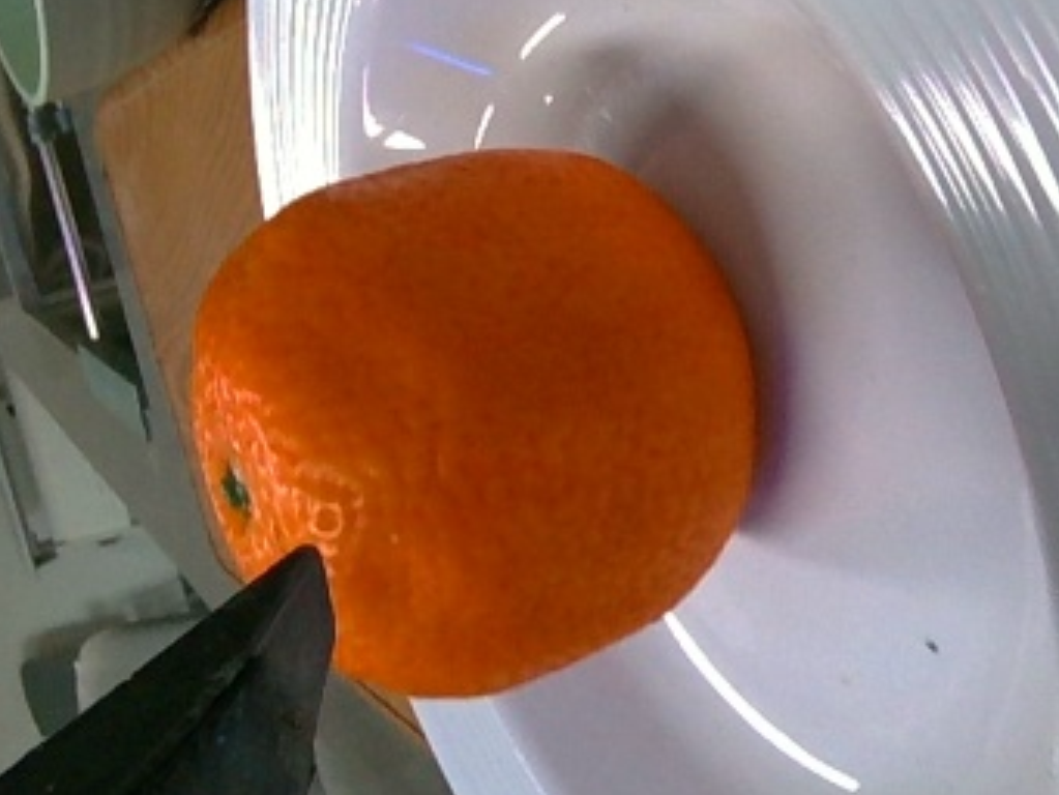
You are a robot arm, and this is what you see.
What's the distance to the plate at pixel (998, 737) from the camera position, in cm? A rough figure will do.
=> 15 cm
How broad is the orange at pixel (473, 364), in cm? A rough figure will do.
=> 7 cm
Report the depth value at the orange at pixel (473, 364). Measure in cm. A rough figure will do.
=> 14 cm
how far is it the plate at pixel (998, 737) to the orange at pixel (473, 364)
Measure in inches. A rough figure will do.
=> 3 in
